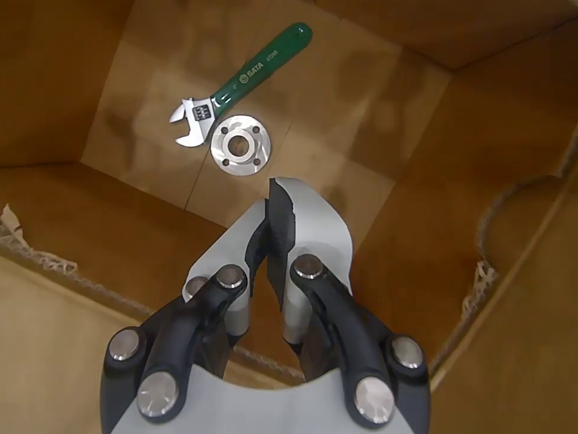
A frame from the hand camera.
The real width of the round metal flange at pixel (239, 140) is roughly 5.6 cm.
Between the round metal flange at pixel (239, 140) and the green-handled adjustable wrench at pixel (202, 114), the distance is 4.1 cm.
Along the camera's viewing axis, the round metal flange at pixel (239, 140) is 26.9 cm out.
